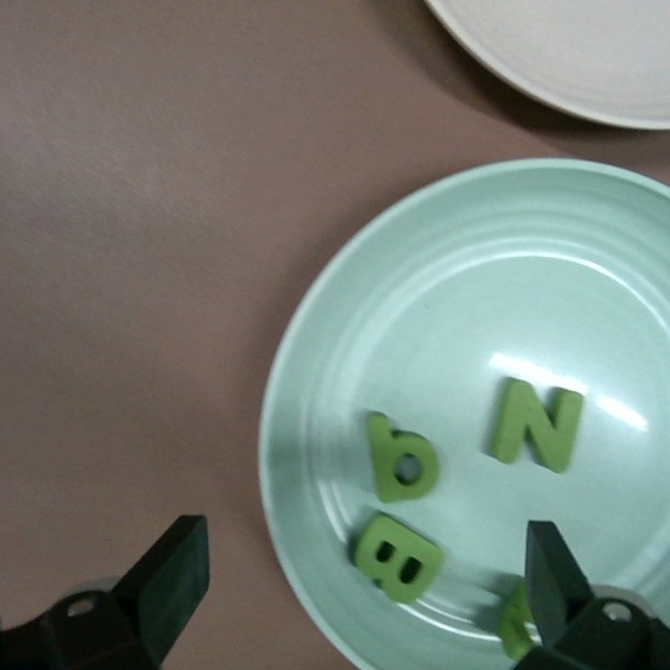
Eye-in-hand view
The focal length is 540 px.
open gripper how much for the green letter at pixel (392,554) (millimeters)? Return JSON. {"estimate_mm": 22}
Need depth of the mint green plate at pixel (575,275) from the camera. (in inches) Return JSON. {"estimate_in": 8.1}
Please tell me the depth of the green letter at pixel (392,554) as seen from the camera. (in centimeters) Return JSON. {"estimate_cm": 19.5}
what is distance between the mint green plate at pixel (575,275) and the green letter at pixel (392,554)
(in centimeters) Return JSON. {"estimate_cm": 12.4}
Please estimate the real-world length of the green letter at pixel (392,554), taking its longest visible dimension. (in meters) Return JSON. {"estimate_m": 0.032}
